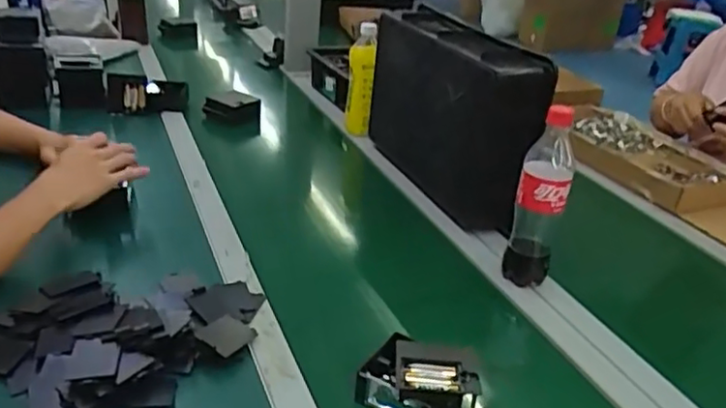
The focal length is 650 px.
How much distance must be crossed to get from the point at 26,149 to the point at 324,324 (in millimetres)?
739

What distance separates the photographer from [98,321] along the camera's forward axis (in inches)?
27.36

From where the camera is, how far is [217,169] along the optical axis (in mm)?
1414

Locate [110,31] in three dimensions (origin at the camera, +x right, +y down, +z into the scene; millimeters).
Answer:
(-698, -478, 1790)

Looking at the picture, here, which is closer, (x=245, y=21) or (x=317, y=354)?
(x=317, y=354)

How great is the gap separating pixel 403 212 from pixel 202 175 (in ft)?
1.413

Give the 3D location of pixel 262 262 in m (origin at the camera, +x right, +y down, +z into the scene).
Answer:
(-0.235, 0.137, 1.518)

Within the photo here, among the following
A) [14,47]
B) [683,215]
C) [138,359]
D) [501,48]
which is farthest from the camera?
[14,47]

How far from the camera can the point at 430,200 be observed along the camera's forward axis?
45.79 inches

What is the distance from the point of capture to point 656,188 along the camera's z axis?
1.162 meters

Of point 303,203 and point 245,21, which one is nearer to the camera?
point 303,203

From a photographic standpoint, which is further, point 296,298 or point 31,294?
point 296,298

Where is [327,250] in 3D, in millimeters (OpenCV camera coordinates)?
(-80, 106, 1467)

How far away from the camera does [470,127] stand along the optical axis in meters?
0.944

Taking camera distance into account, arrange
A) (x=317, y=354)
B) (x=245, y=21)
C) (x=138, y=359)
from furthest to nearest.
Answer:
(x=245, y=21) → (x=317, y=354) → (x=138, y=359)

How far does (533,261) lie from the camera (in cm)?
84.9

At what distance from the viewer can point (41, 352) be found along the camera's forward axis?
67.0 cm

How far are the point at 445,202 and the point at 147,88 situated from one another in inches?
27.60

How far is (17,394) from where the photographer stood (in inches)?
24.83

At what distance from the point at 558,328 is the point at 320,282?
753 mm

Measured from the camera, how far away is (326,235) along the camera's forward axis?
1453 millimetres

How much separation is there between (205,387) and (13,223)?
1.058 feet

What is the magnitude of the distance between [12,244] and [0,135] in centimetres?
42.3
